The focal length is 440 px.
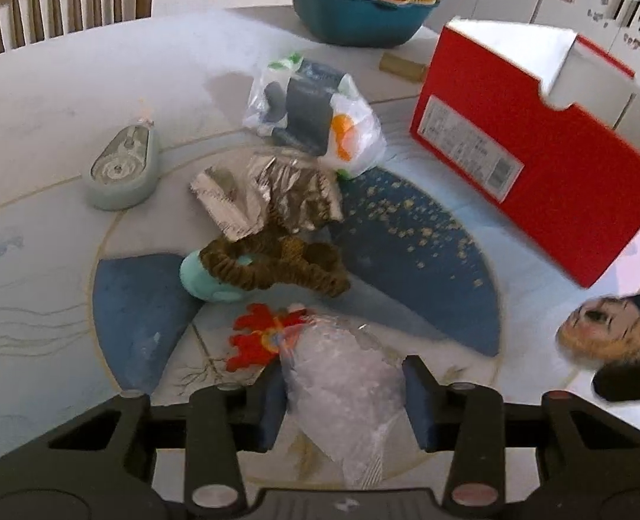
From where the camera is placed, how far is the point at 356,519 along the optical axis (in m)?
0.055

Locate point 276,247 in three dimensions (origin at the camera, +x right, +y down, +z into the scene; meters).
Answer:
(-0.024, -0.007, 0.241)

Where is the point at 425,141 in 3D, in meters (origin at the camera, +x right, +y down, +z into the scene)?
(0.091, -0.103, 0.370)

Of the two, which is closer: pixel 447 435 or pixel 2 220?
pixel 447 435

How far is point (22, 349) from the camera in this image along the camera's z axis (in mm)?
195

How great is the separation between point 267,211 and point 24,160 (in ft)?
0.714

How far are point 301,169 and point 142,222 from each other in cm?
11.0

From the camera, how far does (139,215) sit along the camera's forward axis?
0.271 m

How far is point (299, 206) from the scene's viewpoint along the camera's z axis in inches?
9.66

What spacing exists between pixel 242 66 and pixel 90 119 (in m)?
0.170

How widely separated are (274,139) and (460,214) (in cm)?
15.4

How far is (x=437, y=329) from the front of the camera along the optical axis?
24.9cm

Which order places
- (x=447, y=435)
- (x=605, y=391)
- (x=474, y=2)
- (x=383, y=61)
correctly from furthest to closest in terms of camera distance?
(x=474, y=2)
(x=383, y=61)
(x=605, y=391)
(x=447, y=435)

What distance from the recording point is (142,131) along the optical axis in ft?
0.992

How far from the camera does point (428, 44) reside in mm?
566

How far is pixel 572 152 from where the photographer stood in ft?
0.860

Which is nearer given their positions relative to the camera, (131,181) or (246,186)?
(246,186)

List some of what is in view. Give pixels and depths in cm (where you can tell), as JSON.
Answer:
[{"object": "clear bag", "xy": [342, 387]}, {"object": "keyring toy", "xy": [604, 333]}, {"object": "red box", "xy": [552, 161], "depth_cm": 27.7}]
